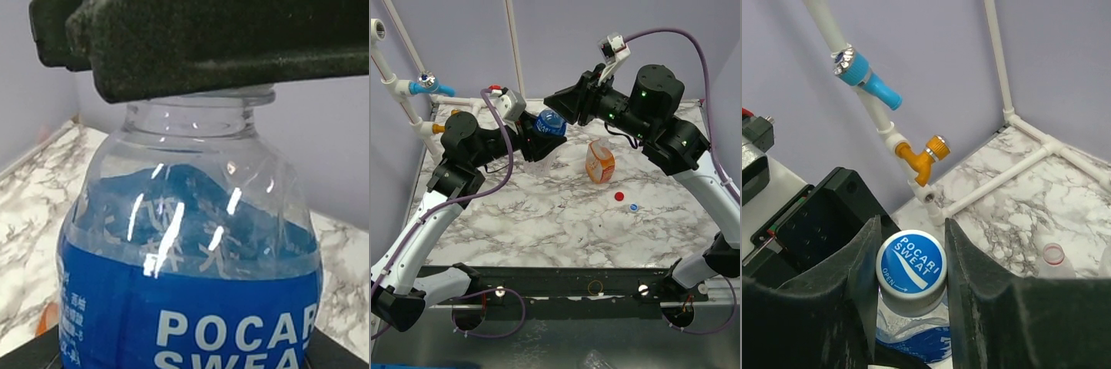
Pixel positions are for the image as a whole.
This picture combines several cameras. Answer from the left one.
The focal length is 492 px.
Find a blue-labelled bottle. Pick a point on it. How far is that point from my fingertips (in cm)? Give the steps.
Where the fingertips would meet: at (190, 301), depth ≈ 14.9 cm
Blue-labelled bottle: at (184, 345), depth ≈ 8.2 cm
Forward = object depth − fingertip depth = 8.2 − 14.9 = -6.7 cm
Right of the fingertips ≈ 0.2 cm
Down from the fingertips ≈ -0.1 cm
Total distance = √(forward² + right² + down²) = √((-6.7)² + 0.2² + (-0.1)²) = 6.7 cm
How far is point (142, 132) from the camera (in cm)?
9.2
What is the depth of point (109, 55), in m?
0.068
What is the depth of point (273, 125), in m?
0.836
